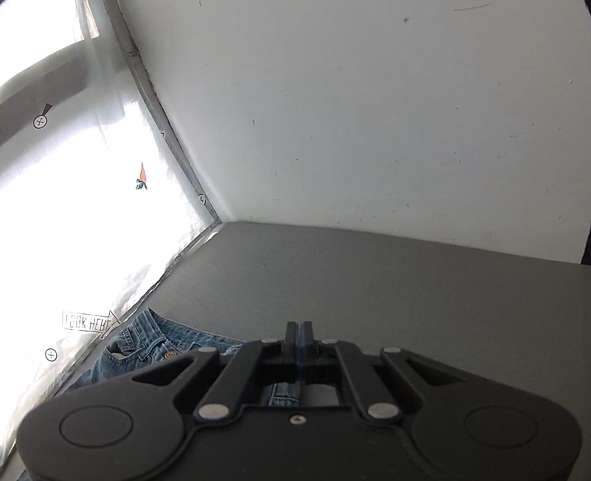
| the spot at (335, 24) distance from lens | 26 cm |
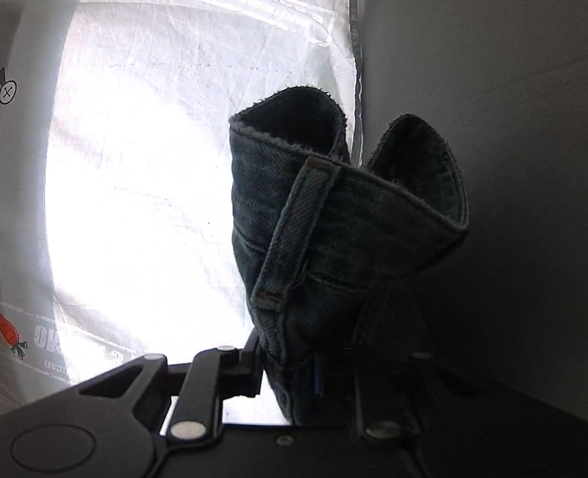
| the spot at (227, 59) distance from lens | 33 cm |
